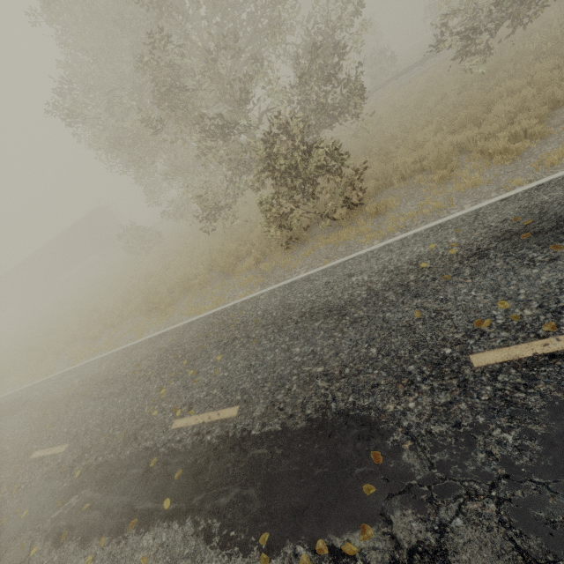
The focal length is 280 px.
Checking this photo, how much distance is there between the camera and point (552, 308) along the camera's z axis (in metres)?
3.41

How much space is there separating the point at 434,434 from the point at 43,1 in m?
18.7

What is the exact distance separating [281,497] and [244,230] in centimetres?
1077

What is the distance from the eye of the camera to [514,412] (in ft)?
9.33

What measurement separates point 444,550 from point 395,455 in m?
0.81

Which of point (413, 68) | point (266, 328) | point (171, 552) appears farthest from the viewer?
point (413, 68)

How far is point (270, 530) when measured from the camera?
3.18m

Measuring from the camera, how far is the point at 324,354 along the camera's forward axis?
4.73m

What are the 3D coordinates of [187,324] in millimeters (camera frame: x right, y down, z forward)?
(-2929, 1321, 8719)

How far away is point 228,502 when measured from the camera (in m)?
3.67

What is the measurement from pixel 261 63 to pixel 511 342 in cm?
1174

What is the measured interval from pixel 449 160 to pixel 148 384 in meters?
9.88

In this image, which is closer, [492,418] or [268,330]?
[492,418]

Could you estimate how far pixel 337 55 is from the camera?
9906mm

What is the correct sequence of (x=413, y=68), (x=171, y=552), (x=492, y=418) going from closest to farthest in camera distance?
(x=492, y=418)
(x=171, y=552)
(x=413, y=68)

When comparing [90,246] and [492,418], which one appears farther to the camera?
[90,246]

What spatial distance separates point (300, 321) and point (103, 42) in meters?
16.4

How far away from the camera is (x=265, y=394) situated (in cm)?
473

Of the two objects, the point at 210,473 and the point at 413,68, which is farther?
the point at 413,68

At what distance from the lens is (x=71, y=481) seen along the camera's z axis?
5641 millimetres

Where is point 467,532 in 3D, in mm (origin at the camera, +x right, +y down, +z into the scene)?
(1582, 2138, 2404)

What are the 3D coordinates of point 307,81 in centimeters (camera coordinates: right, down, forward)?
(82, -654, 920)

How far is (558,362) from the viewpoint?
117 inches
